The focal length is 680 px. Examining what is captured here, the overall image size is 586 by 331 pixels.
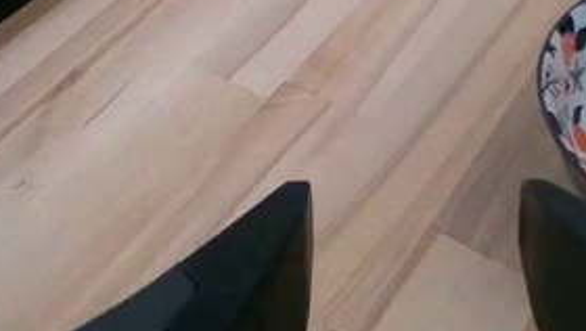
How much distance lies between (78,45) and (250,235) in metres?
0.279

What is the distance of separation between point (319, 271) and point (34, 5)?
221 millimetres

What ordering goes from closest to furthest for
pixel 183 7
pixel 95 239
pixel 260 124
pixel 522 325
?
pixel 522 325 < pixel 95 239 < pixel 260 124 < pixel 183 7

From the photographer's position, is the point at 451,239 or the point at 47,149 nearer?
the point at 451,239

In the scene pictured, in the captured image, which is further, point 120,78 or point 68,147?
point 120,78

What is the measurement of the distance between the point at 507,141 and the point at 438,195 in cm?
3.8

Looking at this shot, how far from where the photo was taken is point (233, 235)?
3.41 inches

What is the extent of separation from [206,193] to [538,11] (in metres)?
0.173

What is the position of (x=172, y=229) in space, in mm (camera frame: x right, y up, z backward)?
(-45, -24, -267)

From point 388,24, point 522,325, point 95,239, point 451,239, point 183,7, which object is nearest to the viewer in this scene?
point 522,325

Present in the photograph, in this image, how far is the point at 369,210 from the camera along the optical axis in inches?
10.16

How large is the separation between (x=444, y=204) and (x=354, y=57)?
86mm

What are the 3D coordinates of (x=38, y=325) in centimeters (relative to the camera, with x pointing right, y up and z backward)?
(-8.8, -5.5, -25.3)

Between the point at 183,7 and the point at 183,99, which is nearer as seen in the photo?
the point at 183,99

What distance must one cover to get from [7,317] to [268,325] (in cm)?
20.7

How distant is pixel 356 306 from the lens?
237 millimetres

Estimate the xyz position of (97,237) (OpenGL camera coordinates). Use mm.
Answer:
(-74, -27, -270)

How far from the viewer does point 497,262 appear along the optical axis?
23.7cm

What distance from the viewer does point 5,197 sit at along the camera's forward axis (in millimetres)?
289

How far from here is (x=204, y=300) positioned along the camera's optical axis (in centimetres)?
7.1

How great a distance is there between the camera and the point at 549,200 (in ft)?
0.307

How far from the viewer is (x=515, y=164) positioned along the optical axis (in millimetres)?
259

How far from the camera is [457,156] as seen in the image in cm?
26.5
